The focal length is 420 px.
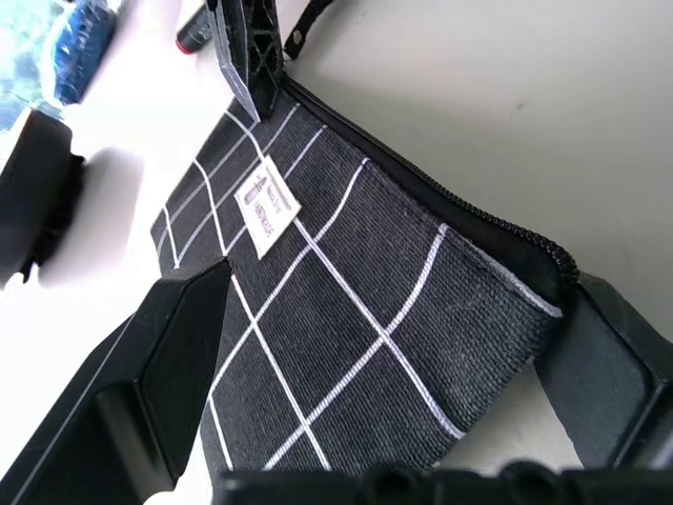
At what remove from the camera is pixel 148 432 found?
6.5cm

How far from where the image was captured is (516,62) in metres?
0.117

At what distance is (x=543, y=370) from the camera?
89 mm

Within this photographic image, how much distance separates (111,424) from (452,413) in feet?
0.224

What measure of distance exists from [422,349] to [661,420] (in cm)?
4.7

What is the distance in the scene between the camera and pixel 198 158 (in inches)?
9.32

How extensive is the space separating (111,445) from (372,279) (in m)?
0.073

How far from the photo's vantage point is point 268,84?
0.195 meters

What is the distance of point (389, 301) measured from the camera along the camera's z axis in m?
0.110

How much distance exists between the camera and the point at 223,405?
13.9 centimetres

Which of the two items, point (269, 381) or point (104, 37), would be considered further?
point (104, 37)

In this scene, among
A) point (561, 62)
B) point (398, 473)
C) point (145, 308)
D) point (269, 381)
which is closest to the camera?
point (398, 473)

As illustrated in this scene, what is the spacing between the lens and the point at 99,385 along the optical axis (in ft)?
0.198

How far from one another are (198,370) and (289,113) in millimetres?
135

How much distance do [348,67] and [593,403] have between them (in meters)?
0.148

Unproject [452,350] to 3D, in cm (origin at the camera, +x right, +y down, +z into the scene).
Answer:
(2.7, 2.1, 9.4)

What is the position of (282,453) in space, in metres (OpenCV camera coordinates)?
(-0.015, 0.057, 0.120)

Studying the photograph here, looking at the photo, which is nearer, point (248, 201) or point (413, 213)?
point (413, 213)

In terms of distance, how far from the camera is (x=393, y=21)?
0.522 feet

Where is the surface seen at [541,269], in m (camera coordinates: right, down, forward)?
(0.041, 0.002, 0.082)

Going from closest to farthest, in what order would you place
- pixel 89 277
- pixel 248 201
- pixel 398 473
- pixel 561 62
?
pixel 398 473 < pixel 561 62 < pixel 248 201 < pixel 89 277

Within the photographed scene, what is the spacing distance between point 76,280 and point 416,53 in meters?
0.328

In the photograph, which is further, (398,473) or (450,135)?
(450,135)
